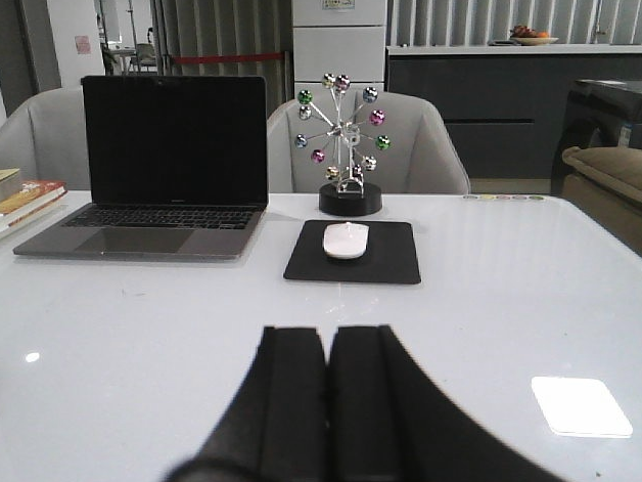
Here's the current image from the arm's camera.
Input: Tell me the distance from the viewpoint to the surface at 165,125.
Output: Approximately 32.0 inches
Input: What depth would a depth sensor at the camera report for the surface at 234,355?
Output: Approximately 18.2 inches
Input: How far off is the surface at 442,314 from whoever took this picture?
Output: Approximately 20.7 inches
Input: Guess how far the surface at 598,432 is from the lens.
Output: Approximately 14.7 inches
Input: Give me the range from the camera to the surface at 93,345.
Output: Approximately 18.9 inches
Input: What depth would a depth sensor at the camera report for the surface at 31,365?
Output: Approximately 17.8 inches
